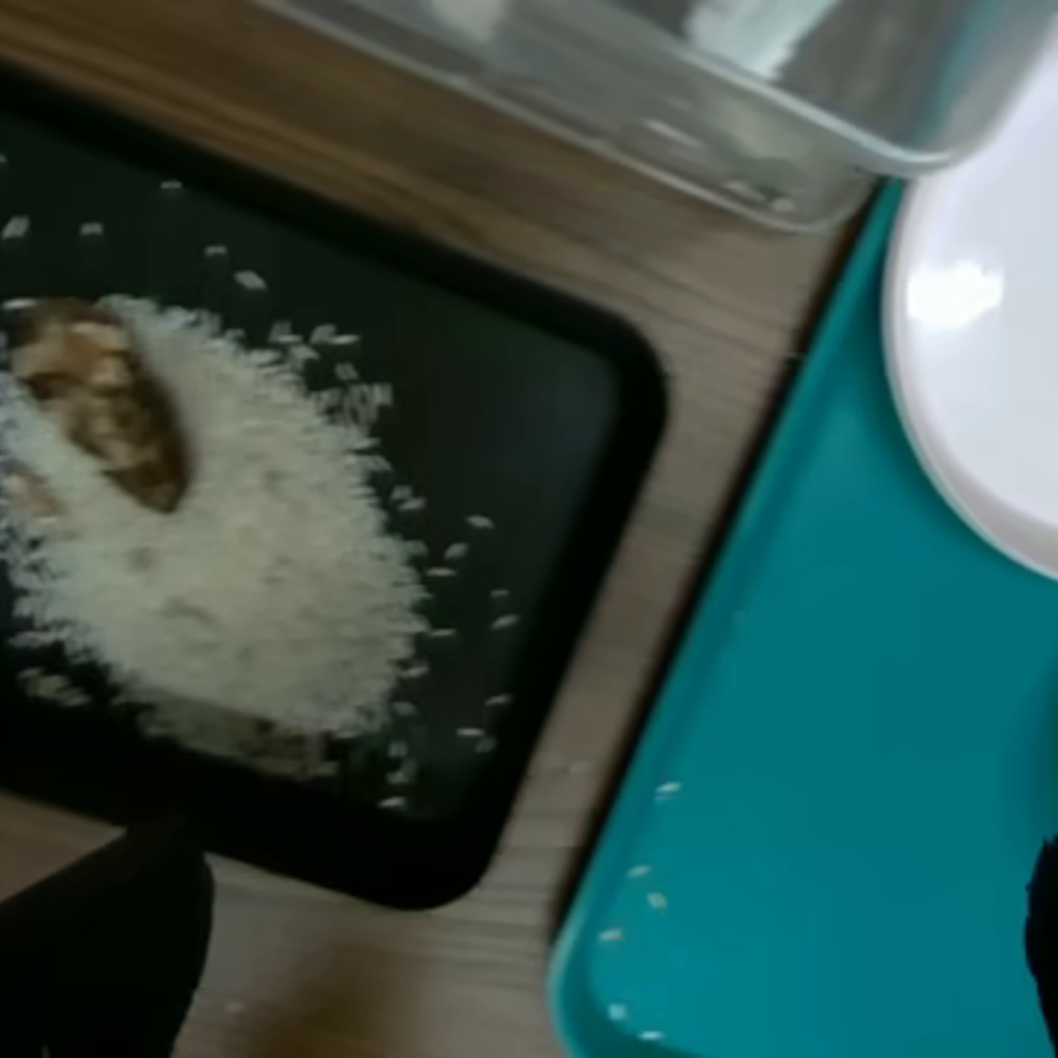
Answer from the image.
(1) 60 millimetres wide hole, the small brown food scrap at (x=80, y=371) pass or not
Solution: yes
(2) What's the biggest dimension of the small brown food scrap at (x=80, y=371)? In mm, please. A rough figure will do. Digits only.
Solution: 70
(3) Can you tell how far the small brown food scrap at (x=80, y=371) is from the camera? In mm, please. A rough figure will do. Digits only.
Solution: 264
